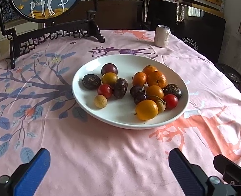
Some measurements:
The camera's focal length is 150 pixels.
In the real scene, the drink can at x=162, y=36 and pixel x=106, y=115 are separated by 451 millimeters, point to point.
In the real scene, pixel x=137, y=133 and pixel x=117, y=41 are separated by 460 millimeters, point to point.
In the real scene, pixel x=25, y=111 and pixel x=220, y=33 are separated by 1758 millimeters, point to point.
